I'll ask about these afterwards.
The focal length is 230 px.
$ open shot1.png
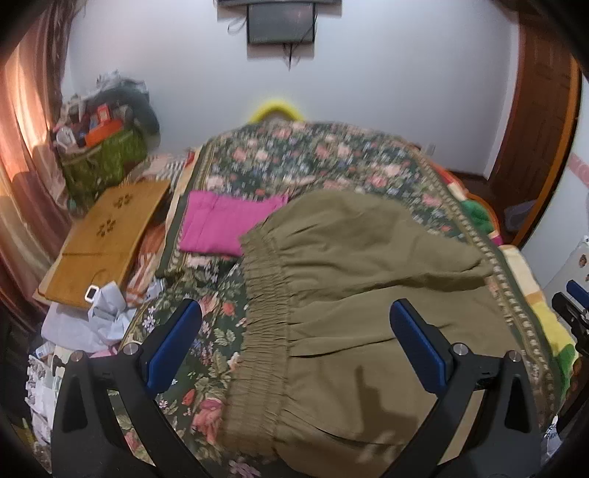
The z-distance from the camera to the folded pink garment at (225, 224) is 47.1 cm.
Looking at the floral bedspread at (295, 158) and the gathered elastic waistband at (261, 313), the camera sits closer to the gathered elastic waistband.
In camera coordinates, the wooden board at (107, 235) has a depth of 47.8 cm.
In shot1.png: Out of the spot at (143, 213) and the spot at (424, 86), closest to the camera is the spot at (143, 213).
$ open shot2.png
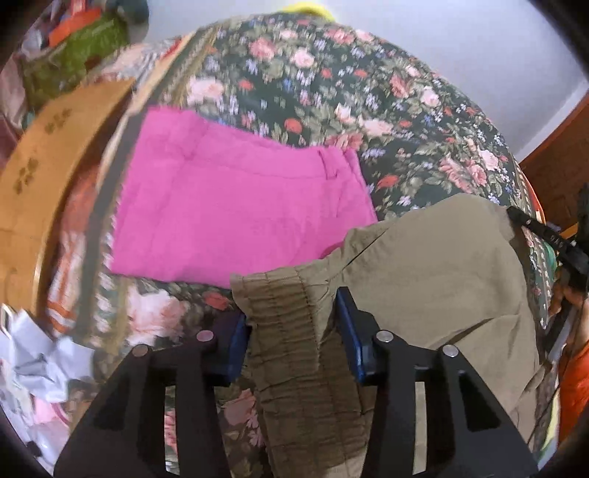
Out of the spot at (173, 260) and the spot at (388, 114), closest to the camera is the spot at (173, 260).
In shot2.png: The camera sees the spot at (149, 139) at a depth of 17.9 cm.
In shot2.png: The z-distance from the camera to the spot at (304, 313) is 10.5 cm.
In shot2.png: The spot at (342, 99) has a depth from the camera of 30.7 cm.
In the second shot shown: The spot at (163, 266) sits 16.1 cm from the camera.
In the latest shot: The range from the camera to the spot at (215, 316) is 16.9 cm.
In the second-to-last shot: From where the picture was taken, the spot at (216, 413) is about 15.5 cm away.
